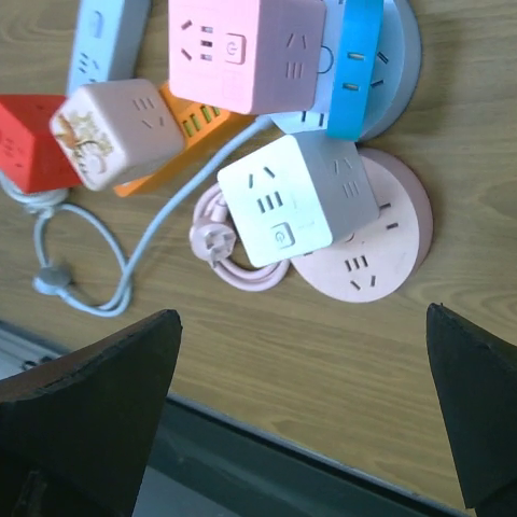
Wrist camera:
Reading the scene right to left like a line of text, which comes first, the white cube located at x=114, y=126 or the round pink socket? The round pink socket.
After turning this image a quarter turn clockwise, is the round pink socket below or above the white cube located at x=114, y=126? Below.
